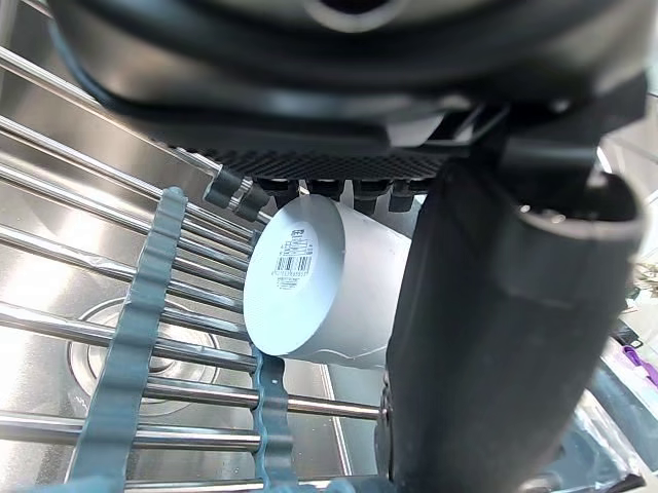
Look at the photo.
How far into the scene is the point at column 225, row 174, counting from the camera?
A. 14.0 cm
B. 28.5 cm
A.
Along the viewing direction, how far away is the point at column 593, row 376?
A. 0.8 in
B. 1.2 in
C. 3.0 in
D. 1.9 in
D.
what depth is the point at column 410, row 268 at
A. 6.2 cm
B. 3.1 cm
A.
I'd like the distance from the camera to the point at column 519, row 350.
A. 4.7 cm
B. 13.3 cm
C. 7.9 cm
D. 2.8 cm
A.
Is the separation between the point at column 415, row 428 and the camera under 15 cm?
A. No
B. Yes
B.
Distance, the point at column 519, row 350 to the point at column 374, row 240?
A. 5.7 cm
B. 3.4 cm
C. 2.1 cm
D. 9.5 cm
A.
